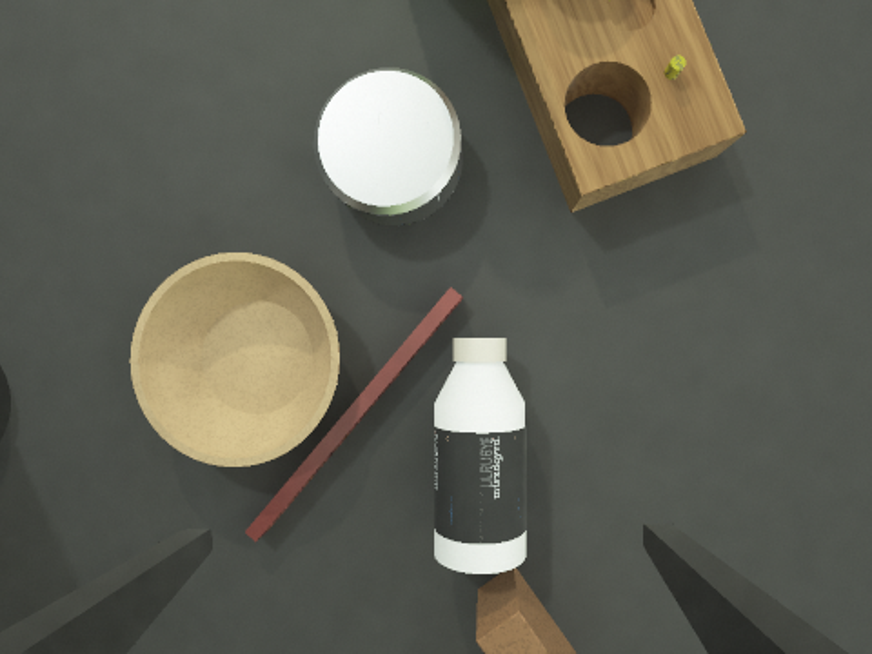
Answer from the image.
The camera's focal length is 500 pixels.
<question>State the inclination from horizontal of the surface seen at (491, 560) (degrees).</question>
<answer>14</answer>
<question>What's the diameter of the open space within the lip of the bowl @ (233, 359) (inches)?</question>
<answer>4</answer>
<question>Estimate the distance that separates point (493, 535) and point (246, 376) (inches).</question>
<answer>7</answer>
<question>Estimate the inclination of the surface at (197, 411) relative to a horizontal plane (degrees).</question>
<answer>48</answer>
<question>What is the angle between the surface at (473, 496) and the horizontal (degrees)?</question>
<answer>7</answer>
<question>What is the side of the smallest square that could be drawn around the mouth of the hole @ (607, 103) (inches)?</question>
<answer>2</answer>
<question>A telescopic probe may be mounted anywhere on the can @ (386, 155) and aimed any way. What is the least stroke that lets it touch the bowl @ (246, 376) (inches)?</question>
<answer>2</answer>
